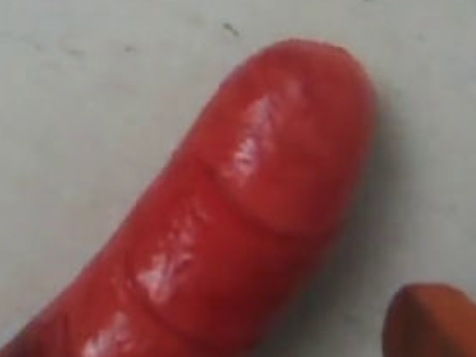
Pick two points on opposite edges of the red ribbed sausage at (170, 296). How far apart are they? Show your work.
Real span ≈ 2.6 cm
Edges: (107, 244), (242, 356)
Span in pixels = √((242 − 107)² + (356 − 244)²) = 175 px
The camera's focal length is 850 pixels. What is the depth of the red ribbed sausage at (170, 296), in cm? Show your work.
Depth = focal length × real span ÷ span in pixels = 850 × 2.6 ÷ 175 = 12.6 cm
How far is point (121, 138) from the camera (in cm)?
14.8
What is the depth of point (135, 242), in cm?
12.5
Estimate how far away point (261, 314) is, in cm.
12.4
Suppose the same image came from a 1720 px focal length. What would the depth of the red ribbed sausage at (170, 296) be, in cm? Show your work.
Depth = focal length × real span ÷ span in pixels = 1720 × 2.6 ÷ 175 = 25.6 cm
